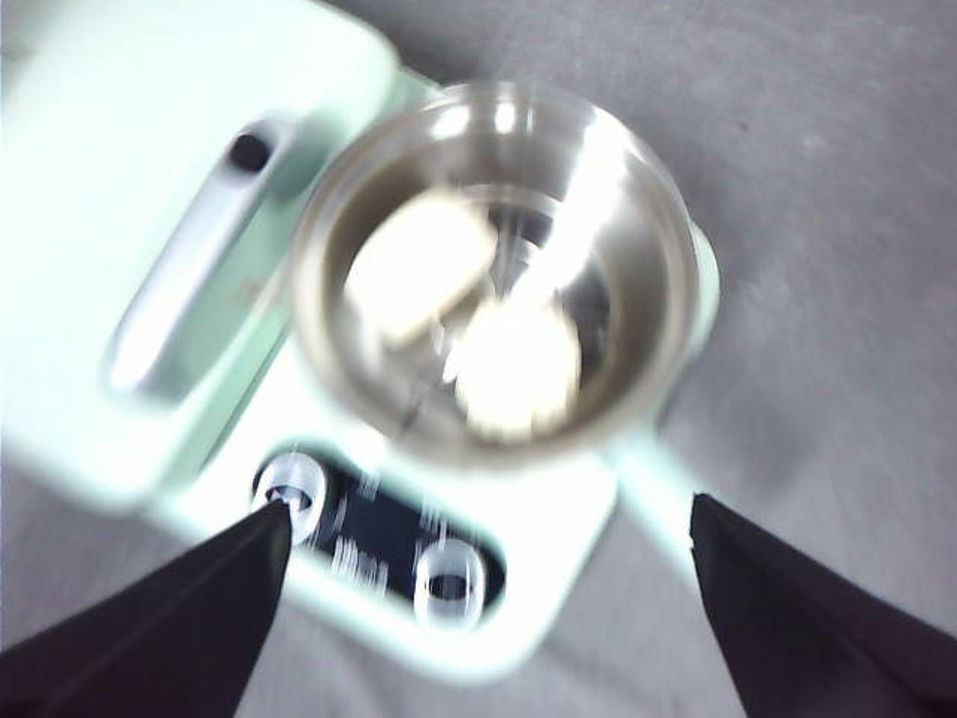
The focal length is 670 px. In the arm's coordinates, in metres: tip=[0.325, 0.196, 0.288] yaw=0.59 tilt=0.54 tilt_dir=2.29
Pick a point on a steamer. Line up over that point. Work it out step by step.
Steamer: pixel (651, 262)
Where the gripper would land: (521, 487)
Gap right in the image ≈ 0.051 m
Gap up in the image ≈ 0.086 m
Image right, in the arm's axes = (cos(yaw), sin(yaw)) = (cos(0.59), sin(0.59)) = (0.831, 0.556)
Image up, in the arm's axes = (-sin(yaw), cos(yaw)) = (-0.556, 0.831)
Move = gap right × image right + gap up × image up = 0.051 × (0.831, 0.556) + 0.086 × (-0.556, 0.831) = (-0.005, 0.100) m
Goal = tip + move = (0.325, 0.196) + (-0.005, 0.100) = (0.320, 0.296) m
Distance to move = √((-0.005)² + 0.100²) = 0.100 m
Already lined up (within 0.02 m)? 0.100 ≥ 0.02, so no
